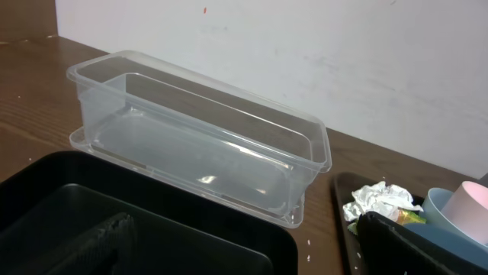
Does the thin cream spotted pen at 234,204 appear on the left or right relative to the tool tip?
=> not in view
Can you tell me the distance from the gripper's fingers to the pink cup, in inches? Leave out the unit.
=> 15.8
